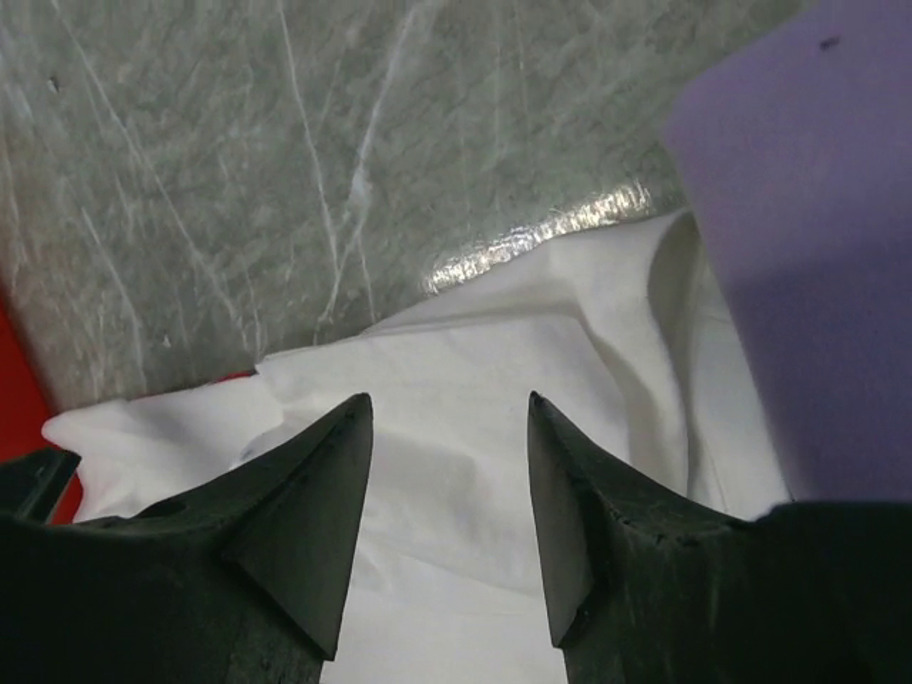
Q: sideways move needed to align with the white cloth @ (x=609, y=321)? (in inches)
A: 2.2 inches to the right.
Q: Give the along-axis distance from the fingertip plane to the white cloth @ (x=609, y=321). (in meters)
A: 0.050 meters.
